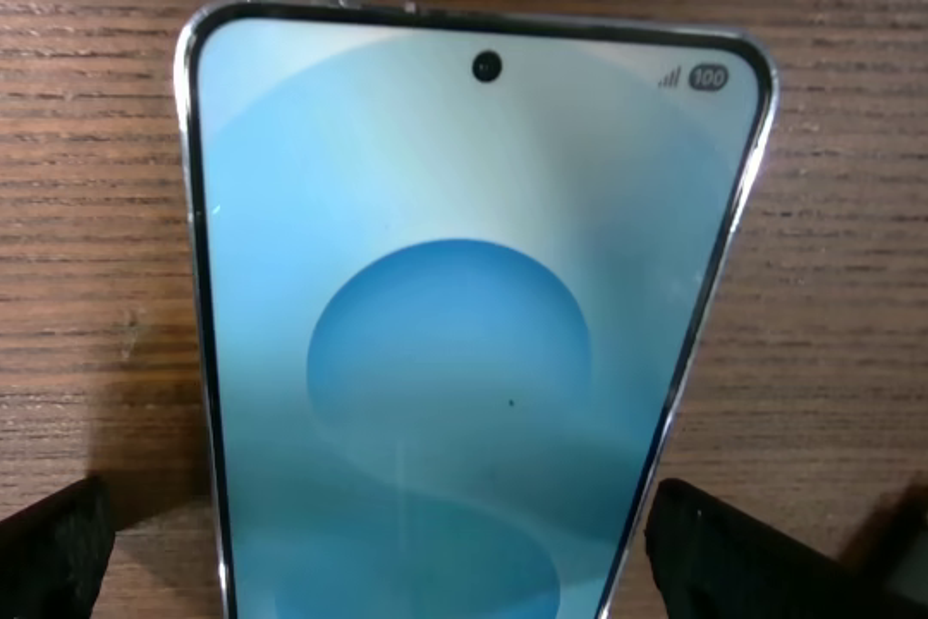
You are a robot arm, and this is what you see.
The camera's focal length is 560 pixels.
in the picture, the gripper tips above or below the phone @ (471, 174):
Below.
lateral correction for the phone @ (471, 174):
Right.
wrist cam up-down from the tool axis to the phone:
5.6 cm up.
